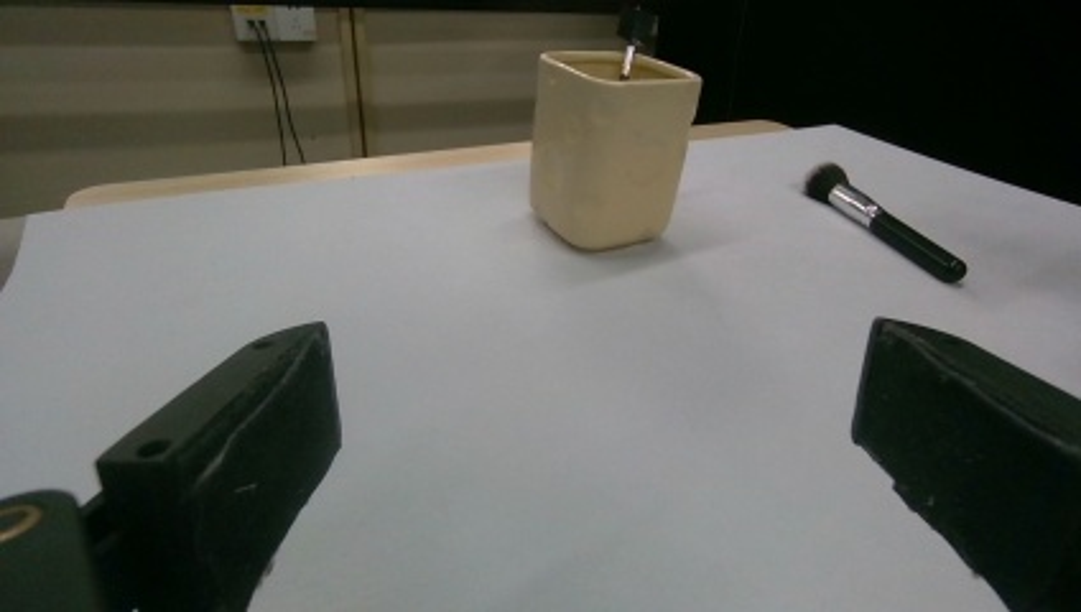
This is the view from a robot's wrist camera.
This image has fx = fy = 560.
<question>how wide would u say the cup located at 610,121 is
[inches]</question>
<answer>3.8 in</answer>
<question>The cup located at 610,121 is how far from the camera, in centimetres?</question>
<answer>30.9 cm</answer>
